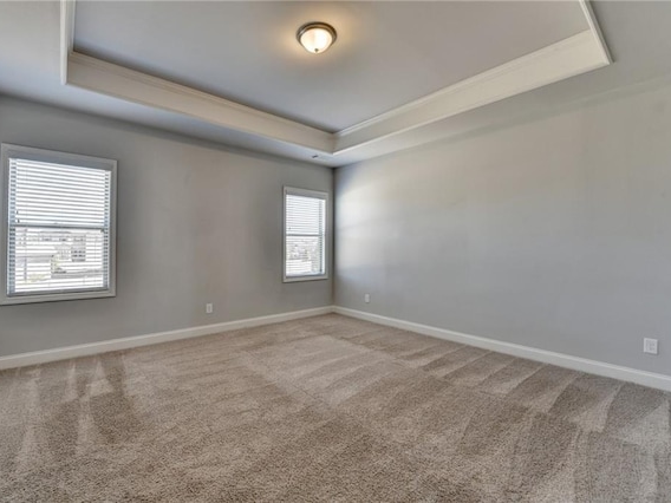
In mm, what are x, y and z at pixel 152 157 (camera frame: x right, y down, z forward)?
(-2229, -1146, 3917)

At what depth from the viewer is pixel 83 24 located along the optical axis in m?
2.40

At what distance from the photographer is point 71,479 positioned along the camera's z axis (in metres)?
1.65

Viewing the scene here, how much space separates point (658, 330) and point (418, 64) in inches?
124

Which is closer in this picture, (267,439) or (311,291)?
(267,439)

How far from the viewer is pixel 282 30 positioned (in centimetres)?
255

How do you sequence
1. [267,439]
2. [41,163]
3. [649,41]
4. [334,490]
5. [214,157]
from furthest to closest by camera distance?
1. [214,157]
2. [41,163]
3. [649,41]
4. [267,439]
5. [334,490]

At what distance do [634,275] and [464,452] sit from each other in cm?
242

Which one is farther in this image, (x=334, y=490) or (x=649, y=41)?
(x=649, y=41)

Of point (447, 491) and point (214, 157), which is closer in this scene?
point (447, 491)

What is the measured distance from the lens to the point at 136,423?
7.17 feet

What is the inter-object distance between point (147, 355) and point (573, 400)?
4017mm

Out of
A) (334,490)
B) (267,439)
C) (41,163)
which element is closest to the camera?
(334,490)

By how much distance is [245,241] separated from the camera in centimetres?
480

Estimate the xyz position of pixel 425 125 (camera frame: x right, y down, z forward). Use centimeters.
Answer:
(105, -147, 387)

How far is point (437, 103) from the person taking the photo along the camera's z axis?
3685 millimetres

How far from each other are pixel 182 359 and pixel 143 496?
199 cm

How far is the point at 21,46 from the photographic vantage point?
7.58 ft

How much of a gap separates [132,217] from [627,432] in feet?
15.9

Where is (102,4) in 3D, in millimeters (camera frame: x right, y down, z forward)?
(-1632, -1729, 2231)

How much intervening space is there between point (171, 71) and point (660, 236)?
15.3 ft

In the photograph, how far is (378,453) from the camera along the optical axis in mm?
1935

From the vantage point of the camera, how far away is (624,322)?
122 inches
